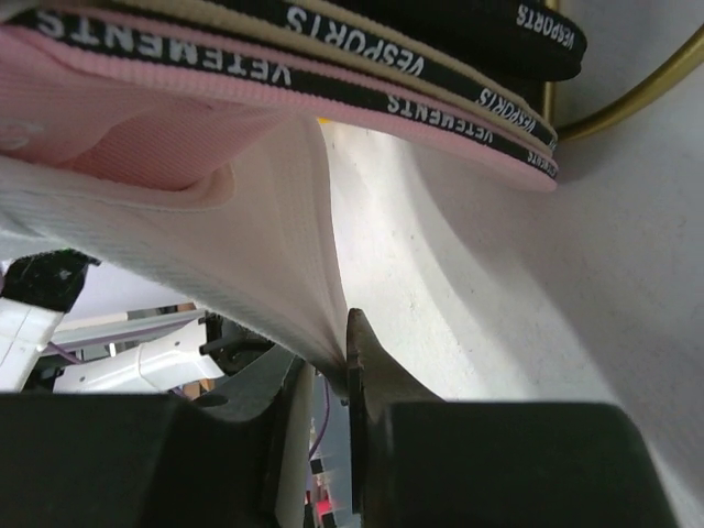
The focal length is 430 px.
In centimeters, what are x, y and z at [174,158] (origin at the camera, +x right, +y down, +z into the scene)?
(-3.2, -2.0, 7.7)

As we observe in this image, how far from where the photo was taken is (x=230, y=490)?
0.180ft

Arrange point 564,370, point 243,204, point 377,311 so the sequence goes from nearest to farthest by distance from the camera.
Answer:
point 243,204 < point 564,370 < point 377,311

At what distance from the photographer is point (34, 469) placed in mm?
30

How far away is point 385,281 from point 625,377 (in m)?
0.193

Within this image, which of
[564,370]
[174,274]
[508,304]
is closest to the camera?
[174,274]

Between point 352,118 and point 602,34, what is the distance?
0.255 ft

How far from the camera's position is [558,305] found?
13.4 cm

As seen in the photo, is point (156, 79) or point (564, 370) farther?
point (564, 370)

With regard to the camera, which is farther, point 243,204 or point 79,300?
point 79,300

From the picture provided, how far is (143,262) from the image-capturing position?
0.232ft

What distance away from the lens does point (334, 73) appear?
63mm

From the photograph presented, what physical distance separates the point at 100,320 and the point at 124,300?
6.0cm

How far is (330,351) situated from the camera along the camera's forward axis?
0.351 ft

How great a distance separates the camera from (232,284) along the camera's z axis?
8.4 centimetres

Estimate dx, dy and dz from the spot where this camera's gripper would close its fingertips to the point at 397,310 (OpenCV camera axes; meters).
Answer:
(0.036, 0.010, 0.133)

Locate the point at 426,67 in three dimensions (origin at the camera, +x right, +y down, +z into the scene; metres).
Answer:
(0.012, -0.032, 0.068)

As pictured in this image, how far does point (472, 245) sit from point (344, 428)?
1.452ft

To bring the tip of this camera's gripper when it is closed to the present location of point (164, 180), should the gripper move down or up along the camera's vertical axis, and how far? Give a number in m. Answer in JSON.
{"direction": "up", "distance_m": 0.033}

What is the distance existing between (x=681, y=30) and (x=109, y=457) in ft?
0.386

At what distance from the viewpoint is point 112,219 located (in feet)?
0.217

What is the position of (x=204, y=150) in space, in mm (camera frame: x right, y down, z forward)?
(-27, -22, 78)

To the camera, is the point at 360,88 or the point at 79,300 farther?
the point at 79,300

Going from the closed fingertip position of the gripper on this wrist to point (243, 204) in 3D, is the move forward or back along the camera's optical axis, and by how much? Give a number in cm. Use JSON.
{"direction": "back", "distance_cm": 5.3}

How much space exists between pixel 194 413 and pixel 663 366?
10.9 centimetres

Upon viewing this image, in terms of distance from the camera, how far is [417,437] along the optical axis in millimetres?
32

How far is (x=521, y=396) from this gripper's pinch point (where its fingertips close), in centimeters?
7.7
